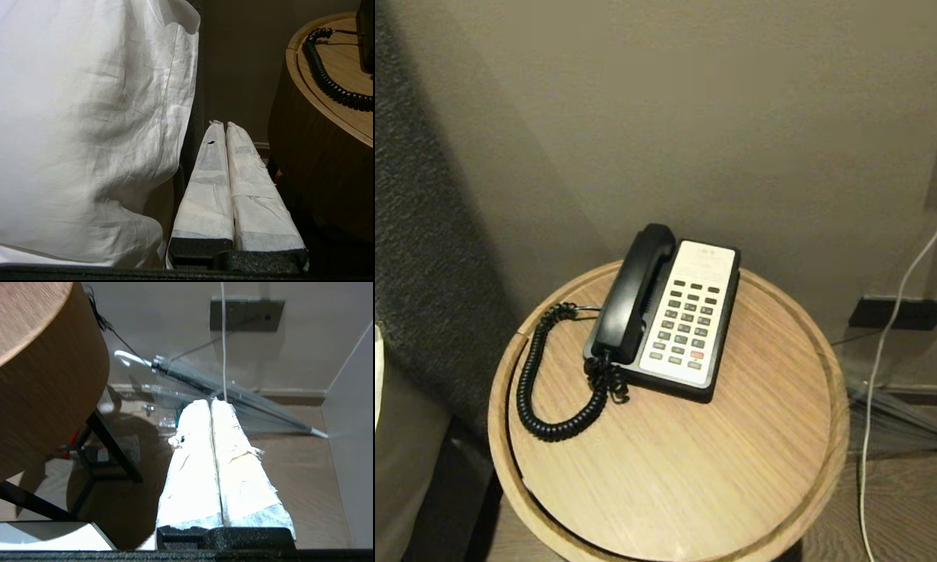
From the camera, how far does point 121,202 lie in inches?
9.59

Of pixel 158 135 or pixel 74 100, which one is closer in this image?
pixel 74 100

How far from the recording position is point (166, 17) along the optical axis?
0.302 m

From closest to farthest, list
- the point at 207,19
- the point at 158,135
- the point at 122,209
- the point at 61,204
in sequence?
1. the point at 61,204
2. the point at 122,209
3. the point at 158,135
4. the point at 207,19

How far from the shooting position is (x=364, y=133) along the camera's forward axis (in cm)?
25.8

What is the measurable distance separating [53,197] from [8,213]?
3.4 cm

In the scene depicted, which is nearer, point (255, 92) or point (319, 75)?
point (319, 75)

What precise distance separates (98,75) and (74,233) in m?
0.138

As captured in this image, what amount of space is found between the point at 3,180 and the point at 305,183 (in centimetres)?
34.7

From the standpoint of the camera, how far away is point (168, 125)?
304 millimetres

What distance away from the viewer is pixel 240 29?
61.4 cm

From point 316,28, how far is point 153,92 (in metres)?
0.317

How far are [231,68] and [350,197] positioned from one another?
501 mm

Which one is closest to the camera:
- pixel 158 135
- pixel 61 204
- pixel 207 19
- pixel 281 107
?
pixel 61 204

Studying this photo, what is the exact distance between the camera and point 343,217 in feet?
1.052

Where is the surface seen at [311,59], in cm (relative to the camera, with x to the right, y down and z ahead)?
(17.8, -11.4, 34.7)

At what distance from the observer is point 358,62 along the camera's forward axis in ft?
1.140

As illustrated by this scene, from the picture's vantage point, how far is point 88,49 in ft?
0.796

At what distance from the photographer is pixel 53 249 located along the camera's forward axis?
0.646ft

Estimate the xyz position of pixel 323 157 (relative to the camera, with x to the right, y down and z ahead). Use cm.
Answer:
(17.1, 2.2, 30.1)

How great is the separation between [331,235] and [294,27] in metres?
0.599

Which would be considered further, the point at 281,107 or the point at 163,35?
the point at 281,107

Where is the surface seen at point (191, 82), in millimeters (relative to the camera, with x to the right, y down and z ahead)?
(7, -72, 315)
